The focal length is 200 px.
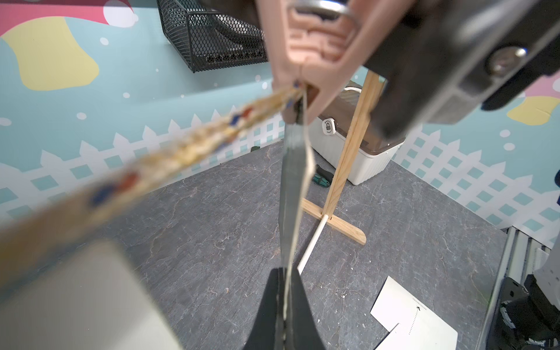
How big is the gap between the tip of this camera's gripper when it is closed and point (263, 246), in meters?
0.393

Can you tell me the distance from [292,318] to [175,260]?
44.9 centimetres

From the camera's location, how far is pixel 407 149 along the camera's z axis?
2.498 feet

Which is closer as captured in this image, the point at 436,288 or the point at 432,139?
the point at 436,288

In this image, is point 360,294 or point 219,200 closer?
point 360,294

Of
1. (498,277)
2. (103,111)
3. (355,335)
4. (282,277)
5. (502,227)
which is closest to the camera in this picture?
(282,277)

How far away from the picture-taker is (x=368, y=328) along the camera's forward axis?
14.72 inches

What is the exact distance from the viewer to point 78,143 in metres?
0.414

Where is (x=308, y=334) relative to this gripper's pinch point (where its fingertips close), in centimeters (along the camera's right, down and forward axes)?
(0.8, -0.4, -3.6)

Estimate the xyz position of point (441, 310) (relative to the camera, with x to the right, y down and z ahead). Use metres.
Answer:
(0.334, 0.276, 0.411)

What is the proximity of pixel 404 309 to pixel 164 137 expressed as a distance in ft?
2.223

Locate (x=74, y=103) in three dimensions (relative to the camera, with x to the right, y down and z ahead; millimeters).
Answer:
(-404, -121, 378)

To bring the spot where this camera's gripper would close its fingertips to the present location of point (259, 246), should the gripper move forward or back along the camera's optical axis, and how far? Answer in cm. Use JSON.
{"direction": "forward", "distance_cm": 36.8}

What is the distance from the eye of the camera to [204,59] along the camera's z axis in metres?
0.324

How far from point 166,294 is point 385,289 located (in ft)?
1.482

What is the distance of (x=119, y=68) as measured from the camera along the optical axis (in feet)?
1.294

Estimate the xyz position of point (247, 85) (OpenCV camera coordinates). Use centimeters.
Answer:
(-10.9, -24.8, 61.0)

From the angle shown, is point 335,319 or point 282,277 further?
point 335,319

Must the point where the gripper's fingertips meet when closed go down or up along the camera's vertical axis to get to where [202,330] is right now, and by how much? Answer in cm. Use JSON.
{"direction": "down", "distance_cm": 21.5}

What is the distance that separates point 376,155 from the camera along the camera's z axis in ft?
1.849

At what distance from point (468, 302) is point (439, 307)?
0.079m

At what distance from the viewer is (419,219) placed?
578mm

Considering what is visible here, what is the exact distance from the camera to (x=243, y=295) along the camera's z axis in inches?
15.34

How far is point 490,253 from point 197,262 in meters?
0.748

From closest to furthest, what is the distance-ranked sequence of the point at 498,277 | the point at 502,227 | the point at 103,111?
the point at 103,111 → the point at 498,277 → the point at 502,227

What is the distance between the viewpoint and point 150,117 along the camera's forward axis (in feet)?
1.569

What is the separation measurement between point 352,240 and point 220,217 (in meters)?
0.345
